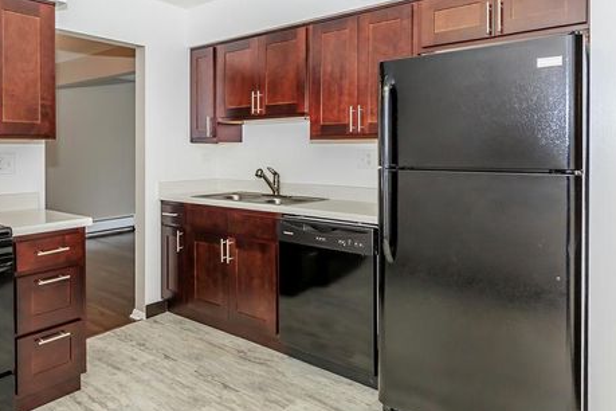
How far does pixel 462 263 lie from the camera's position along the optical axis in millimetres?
2243

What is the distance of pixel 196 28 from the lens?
3955mm

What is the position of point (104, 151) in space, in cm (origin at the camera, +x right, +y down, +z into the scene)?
(-312, -83, 713)

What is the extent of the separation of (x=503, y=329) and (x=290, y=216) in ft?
4.49

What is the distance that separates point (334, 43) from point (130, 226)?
5487 mm

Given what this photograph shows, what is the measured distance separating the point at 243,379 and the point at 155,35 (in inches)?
105

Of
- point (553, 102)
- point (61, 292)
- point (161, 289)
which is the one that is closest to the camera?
point (553, 102)

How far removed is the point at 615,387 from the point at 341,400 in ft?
4.04

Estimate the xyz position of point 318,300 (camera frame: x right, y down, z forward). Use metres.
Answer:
(0.05, 0.56, 2.97)

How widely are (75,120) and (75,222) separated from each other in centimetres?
507

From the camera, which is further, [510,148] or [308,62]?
[308,62]

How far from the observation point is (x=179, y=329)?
3.58 meters

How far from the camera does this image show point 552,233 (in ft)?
6.75

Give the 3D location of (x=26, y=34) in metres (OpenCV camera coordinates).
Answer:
(-1.57, -0.96, 2.54)

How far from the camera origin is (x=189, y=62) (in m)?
4.05

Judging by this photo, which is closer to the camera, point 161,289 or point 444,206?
point 444,206

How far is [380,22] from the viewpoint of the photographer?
2953 mm

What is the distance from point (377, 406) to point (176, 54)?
3.02m

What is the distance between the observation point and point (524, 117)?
6.83ft

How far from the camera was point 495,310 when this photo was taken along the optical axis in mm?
2184

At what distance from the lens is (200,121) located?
399 centimetres

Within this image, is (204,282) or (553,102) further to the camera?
(204,282)

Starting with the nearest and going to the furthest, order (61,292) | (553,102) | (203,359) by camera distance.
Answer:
(553,102) → (61,292) → (203,359)
